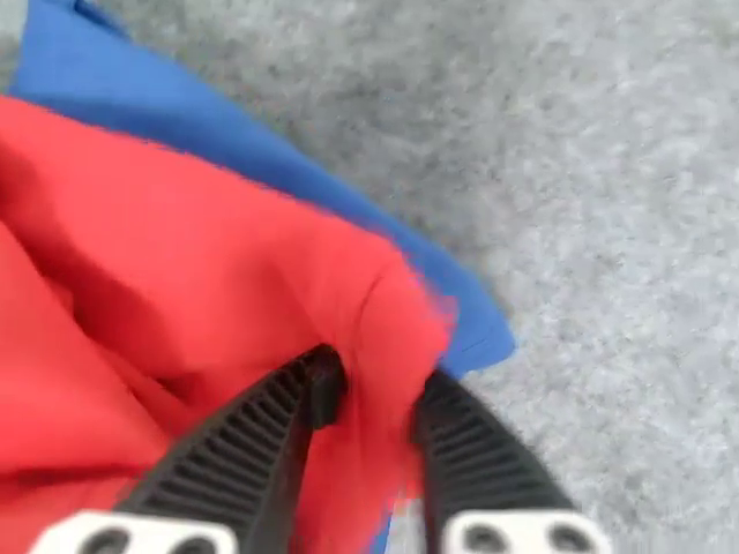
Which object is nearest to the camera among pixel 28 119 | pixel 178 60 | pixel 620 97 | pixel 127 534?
pixel 127 534

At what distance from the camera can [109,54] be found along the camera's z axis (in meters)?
0.13

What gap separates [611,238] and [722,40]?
89 millimetres

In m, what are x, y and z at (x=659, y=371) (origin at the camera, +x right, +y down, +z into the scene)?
(0.110, 0.037, 0.205)

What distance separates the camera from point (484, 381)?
193mm

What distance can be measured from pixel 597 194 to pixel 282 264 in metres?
0.13

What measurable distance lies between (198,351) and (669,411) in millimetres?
180

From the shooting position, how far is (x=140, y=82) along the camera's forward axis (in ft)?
0.43

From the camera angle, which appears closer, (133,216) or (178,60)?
(133,216)

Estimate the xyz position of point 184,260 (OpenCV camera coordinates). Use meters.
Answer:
(-0.049, -0.004, 0.129)

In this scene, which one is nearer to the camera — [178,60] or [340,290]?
[340,290]

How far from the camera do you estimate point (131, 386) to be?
0.436 feet

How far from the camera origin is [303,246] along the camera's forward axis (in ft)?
0.43

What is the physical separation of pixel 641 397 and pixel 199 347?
16.7 cm

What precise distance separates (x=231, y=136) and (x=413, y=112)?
0.231 ft

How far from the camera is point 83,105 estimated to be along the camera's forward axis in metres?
0.13

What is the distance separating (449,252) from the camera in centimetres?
18.8

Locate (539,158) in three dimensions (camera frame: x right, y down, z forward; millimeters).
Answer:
(58, -44, 191)

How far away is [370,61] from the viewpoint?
0.18 meters

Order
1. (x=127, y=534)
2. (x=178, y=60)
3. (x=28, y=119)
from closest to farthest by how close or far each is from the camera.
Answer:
1. (x=127, y=534)
2. (x=28, y=119)
3. (x=178, y=60)

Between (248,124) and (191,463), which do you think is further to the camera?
(248,124)

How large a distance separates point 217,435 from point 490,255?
4.86 inches

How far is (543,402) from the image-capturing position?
0.20m
